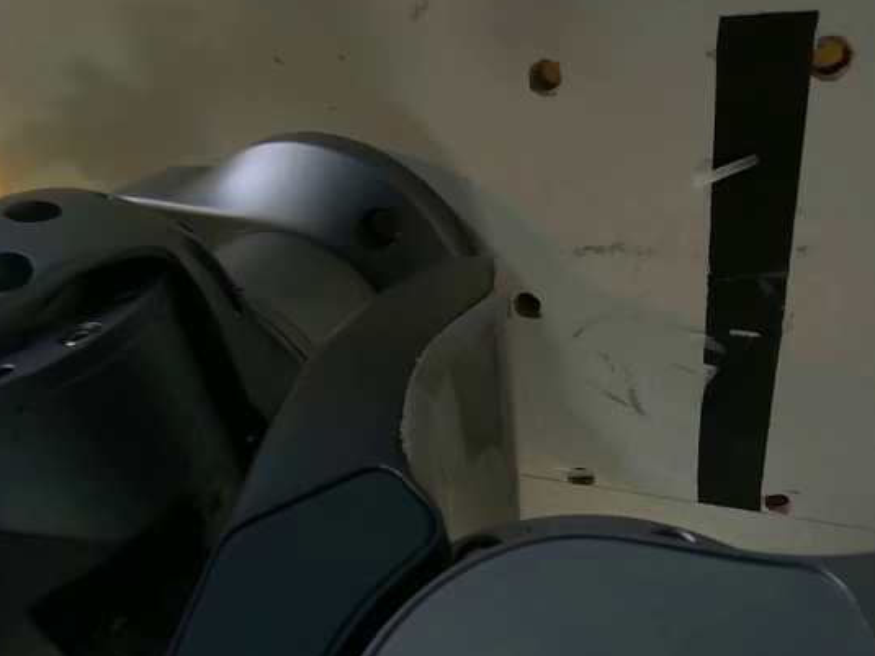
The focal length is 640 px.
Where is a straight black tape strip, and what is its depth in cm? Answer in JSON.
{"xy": [753, 259], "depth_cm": 16.9}
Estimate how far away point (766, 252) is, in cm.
16.7
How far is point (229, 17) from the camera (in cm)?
18.0
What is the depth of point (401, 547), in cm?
6.6
